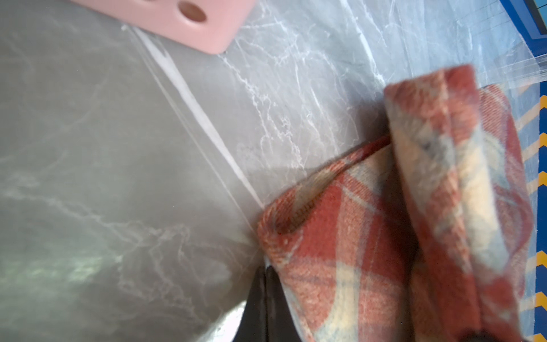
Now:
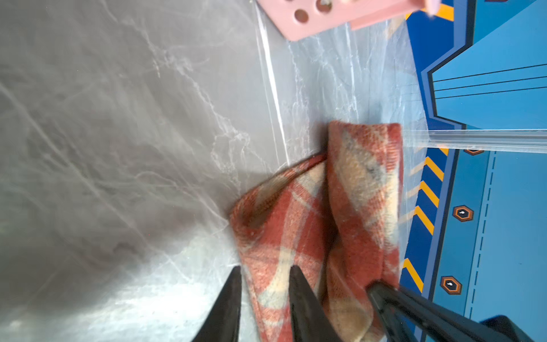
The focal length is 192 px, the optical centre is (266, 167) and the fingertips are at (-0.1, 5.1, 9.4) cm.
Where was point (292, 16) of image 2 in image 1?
[181, 18]
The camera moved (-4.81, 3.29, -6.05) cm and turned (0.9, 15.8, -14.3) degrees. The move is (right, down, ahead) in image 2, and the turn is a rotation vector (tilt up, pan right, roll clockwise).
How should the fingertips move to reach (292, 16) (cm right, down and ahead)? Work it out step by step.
Match in image 1: (181, 18)
Lens distortion: small
Corrected for the turn = (181, 18) rotated by (-0.9, -15.8, 14.3) degrees = (158, -24)
Shift in x = 158 - 292 = -134 px
Pixels from centre = 158 - 266 = -108 px
Depth = (focal length * move right - pixels from centre * move ahead) / shift = (192 * (-4.81) - (-108) * (-6.05)) / (-134) = (-923.52 - 653.4) / (-134) = -1576.92 / (-134) = 11.8 cm
Right of the camera: about 1.6 cm
Down from the camera: about -8.7 cm
Offset = (right, down, depth) - fingertips = (1.6, -8.7, 11.8) - (-0.1, 5.1, 9.4) = (1.7, -13.8, 2.4) cm
Between the fingers? no
